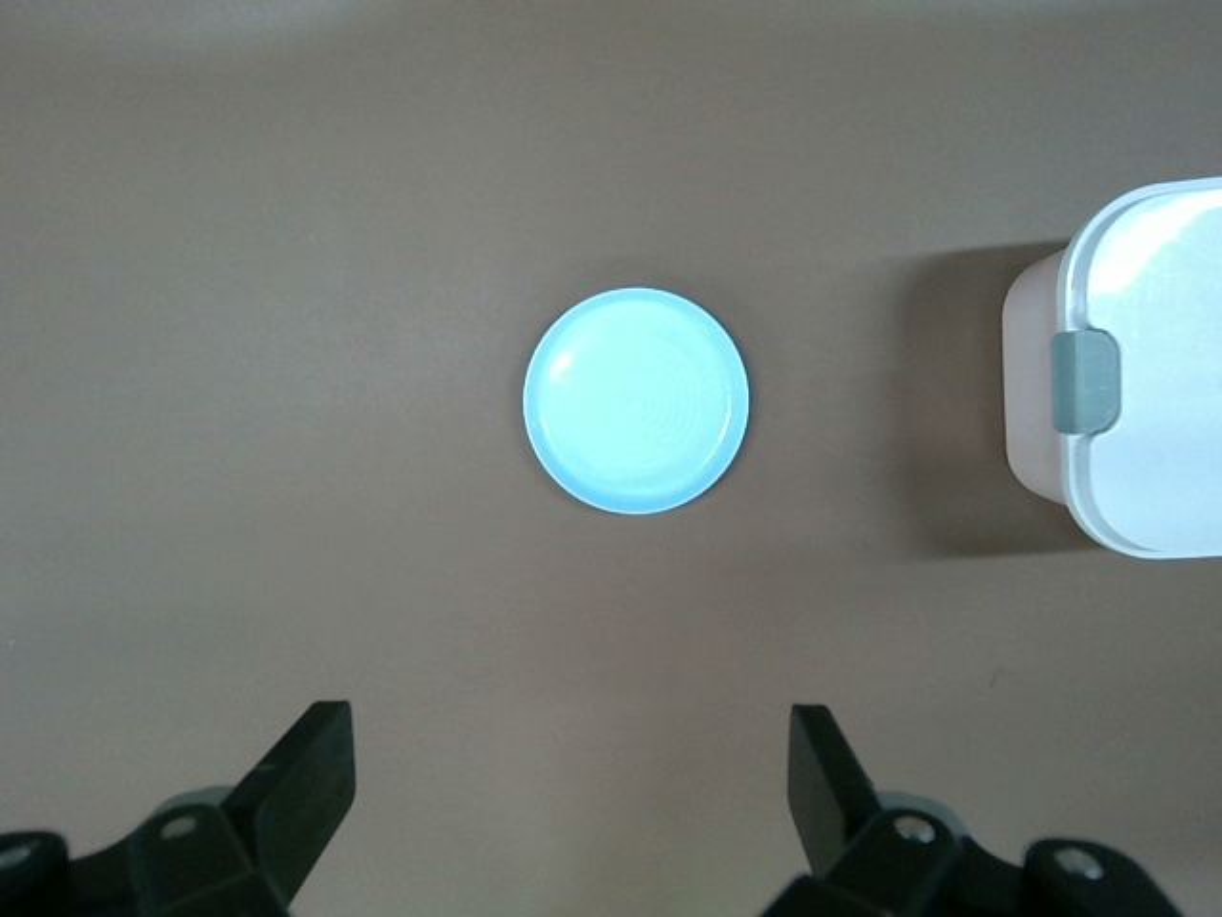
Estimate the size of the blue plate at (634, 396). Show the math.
Actual size ≈ 18.5 cm
Edge pixels: (635, 289), (635, 512)
Apparent size = 512 - 289 = 223 px
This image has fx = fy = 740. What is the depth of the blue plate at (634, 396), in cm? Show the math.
Depth = focal length · actual size / apparent size = 740 · 18.5 / 223 = 61.4 cm
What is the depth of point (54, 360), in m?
0.640
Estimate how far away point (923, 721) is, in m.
0.650
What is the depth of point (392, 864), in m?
0.679
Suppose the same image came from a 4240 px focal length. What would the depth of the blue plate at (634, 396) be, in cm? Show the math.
Depth = focal length · actual size / apparent size = 4240 · 18.5 / 223 = 351.7 cm
